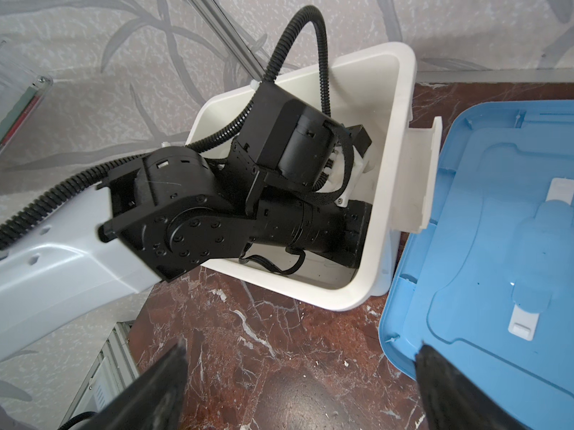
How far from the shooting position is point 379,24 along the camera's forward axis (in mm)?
391

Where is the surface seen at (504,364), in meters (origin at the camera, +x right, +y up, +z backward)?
(0.214, -0.138, -0.226)

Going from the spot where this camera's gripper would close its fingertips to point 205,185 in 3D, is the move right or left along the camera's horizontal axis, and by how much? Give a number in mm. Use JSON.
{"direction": "left", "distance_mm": 55}

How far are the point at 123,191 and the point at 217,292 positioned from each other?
0.359 m

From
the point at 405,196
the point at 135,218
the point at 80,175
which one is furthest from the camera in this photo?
the point at 405,196

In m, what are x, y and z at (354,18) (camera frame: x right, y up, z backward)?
(0.115, 0.312, -0.407)

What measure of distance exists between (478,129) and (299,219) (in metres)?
0.286

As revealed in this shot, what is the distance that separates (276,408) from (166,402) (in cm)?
33.1

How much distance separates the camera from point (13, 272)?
0.433 feet

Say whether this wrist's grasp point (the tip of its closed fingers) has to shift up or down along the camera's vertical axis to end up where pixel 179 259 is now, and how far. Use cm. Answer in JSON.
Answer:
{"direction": "up", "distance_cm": 2.4}

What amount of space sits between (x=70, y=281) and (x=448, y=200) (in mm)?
371

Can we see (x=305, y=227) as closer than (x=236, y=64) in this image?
Yes

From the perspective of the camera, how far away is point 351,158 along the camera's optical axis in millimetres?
194

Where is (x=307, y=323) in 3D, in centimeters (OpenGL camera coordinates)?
(3.2, -15.2, -36.1)

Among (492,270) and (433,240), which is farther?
(433,240)

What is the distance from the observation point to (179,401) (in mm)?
88

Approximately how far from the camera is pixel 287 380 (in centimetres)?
34.8

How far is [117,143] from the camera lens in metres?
0.536

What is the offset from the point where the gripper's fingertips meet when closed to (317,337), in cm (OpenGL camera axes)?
(4.1, -11.4, -25.1)

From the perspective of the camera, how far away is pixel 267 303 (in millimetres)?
412

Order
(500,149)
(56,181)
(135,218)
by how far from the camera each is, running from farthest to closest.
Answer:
(56,181) → (500,149) → (135,218)

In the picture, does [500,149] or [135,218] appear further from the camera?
[500,149]

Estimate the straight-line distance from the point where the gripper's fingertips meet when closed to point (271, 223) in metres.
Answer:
0.109

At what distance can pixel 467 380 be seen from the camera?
69mm

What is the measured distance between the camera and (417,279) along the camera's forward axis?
294 millimetres

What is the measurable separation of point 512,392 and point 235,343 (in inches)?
14.39

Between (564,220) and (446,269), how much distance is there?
0.120 meters
